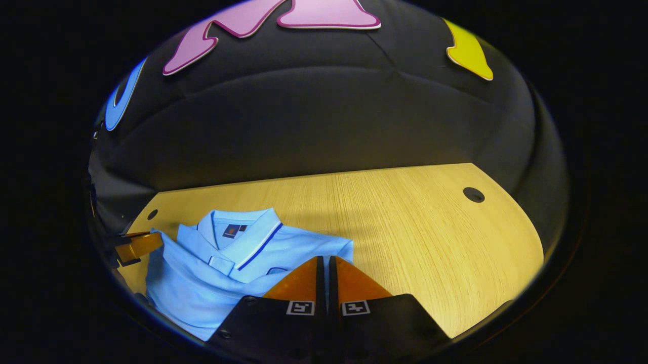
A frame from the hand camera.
Q: For point (x=354, y=156) and point (x=195, y=256), which is farther from the camera?
A: Point (x=354, y=156)
Q: distance from camera to point (x=236, y=84)?
A: Approx. 0.175 metres
Q: How do point (x=319, y=97) and point (x=297, y=143) compare, which is closer to the camera?
A: Point (x=319, y=97)
Q: Which one is more in the foreground, point (x=351, y=269) or point (x=268, y=75)?
A: Point (x=351, y=269)
